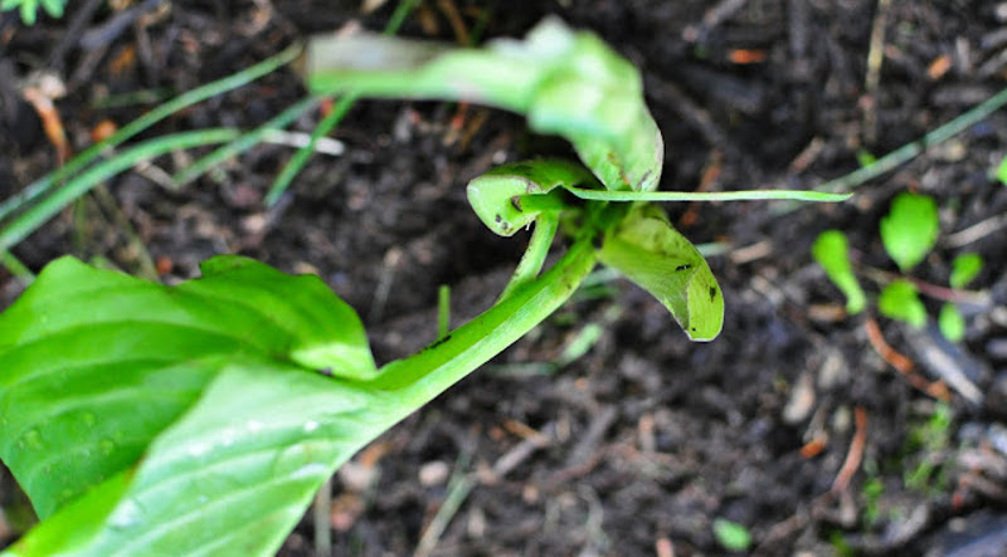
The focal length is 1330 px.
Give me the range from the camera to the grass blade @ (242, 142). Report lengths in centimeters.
about 34.6 cm
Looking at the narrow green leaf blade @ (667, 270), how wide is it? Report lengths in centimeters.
about 1.3 cm
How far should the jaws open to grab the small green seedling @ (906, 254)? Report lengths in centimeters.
about 4.0 cm
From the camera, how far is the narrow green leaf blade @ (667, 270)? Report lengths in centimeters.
about 26.2 cm
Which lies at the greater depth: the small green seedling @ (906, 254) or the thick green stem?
the small green seedling
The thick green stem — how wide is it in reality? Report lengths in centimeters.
about 0.8 cm
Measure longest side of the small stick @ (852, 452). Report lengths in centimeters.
about 2.4 cm
